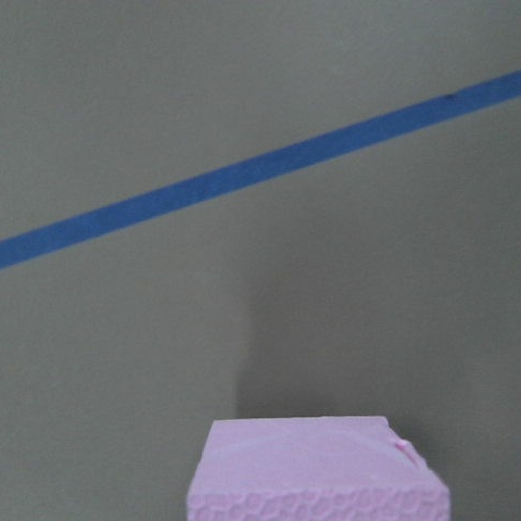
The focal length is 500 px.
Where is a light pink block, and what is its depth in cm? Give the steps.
Position in the image: (342, 469)
Endpoints: (198, 468), (428, 468)
Size in pixels = 428 - 198 = 230 px
Physical size ~ 5.9 cm
Depth = focal length * physical size / size in pixels = 500 * 5.9 / 230 = 12.8 cm
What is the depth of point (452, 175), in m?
0.203
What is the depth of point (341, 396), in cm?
19.7
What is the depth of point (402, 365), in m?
0.198
